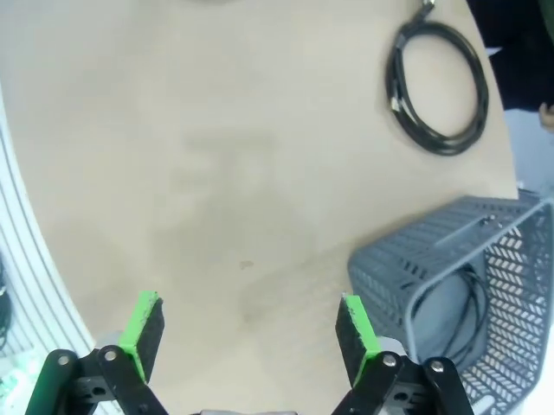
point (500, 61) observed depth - 56.0 cm.
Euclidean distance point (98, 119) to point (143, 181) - 7.6 cm.
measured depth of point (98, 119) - 25.3 cm.
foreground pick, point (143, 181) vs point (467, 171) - Point (143, 181).
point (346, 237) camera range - 32.2 cm.
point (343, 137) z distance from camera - 30.5 cm.
